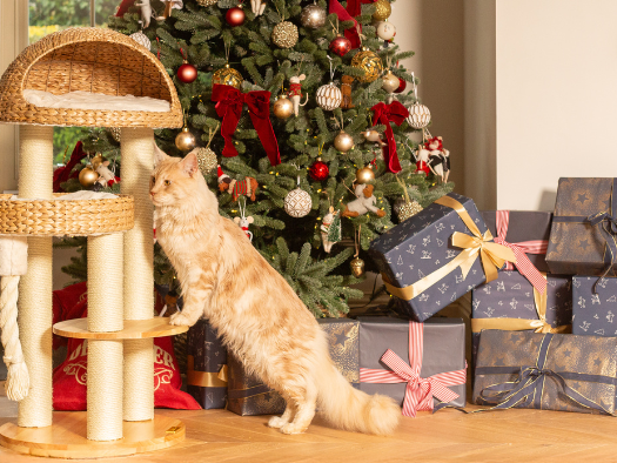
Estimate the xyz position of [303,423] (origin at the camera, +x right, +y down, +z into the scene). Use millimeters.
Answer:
(-14, 571, 2687)

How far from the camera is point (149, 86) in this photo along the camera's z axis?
2.70 metres

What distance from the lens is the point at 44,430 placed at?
2.57 m

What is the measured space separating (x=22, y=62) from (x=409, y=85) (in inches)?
80.2

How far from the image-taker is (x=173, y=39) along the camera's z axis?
3.17m

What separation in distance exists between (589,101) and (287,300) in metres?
1.56

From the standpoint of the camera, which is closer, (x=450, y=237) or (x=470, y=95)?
(x=450, y=237)

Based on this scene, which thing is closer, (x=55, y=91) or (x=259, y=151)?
(x=55, y=91)

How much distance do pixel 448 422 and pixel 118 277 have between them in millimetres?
1134

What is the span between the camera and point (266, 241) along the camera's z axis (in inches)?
135

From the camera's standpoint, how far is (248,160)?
322 cm

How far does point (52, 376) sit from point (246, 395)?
62 centimetres

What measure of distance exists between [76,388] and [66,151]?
60.1 inches

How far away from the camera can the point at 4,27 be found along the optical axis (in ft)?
13.5

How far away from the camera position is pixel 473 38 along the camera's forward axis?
392 centimetres

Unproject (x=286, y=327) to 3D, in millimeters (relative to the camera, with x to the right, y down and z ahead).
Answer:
(-66, 280, 2648)

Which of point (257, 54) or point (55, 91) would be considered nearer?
point (55, 91)

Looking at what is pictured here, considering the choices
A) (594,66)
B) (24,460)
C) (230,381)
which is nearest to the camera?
(24,460)

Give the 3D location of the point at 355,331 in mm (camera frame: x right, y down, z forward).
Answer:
(151, 324, 2927)

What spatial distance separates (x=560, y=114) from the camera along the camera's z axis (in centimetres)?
351

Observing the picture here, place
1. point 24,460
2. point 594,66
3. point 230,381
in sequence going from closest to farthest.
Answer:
1. point 24,460
2. point 230,381
3. point 594,66

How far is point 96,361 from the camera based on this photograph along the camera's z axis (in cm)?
252

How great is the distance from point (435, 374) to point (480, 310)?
317 mm
